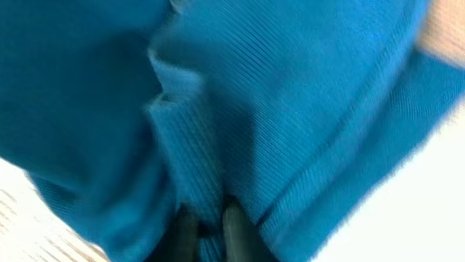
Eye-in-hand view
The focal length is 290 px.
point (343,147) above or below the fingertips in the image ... above
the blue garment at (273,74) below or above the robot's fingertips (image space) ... above
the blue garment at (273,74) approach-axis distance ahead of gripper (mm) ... 74
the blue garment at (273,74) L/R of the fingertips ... right
